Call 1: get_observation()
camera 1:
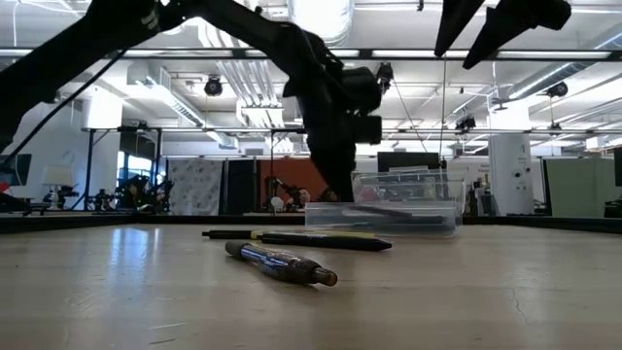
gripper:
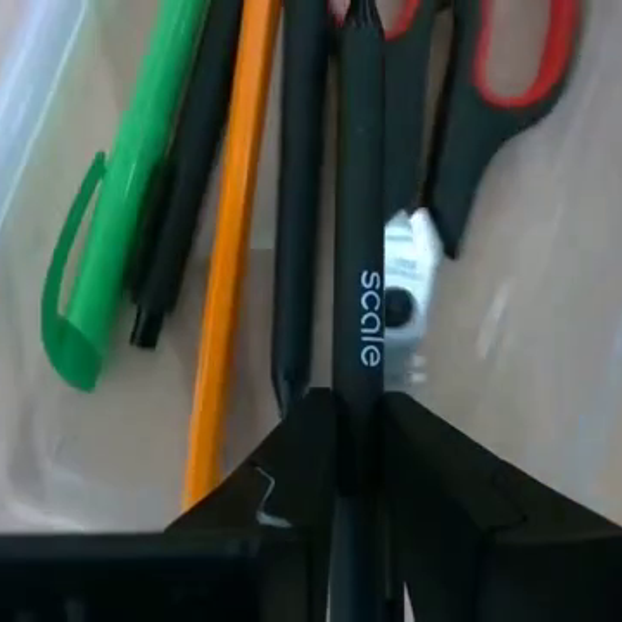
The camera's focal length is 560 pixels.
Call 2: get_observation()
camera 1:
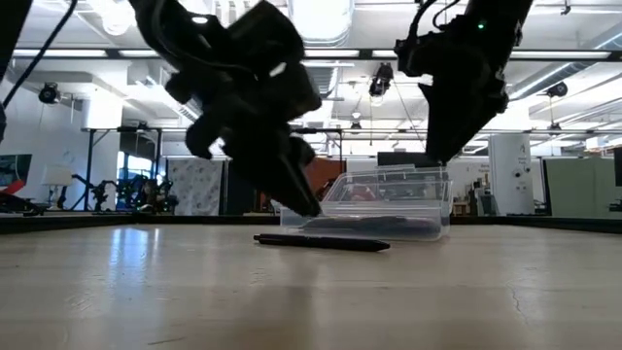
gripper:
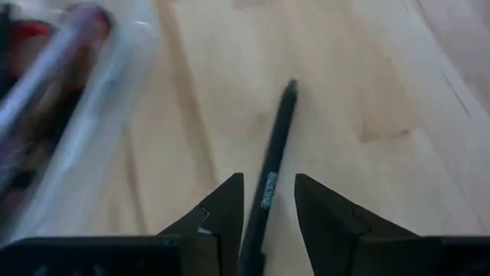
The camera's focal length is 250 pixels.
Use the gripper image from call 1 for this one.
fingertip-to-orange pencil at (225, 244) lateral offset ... left by 2.9 centimeters
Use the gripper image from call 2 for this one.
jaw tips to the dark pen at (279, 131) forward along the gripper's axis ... 4.6 centimeters
